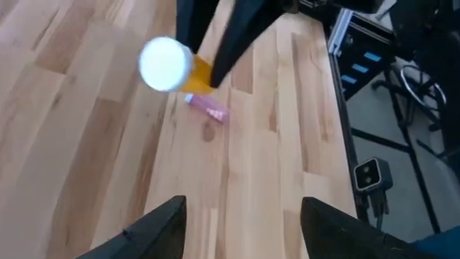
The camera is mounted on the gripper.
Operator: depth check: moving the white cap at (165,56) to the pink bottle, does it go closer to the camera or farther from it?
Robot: Farther
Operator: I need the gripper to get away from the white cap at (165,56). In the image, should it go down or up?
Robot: Down
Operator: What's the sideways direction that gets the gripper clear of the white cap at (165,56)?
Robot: Right
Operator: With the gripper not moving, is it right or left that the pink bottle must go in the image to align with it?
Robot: Right
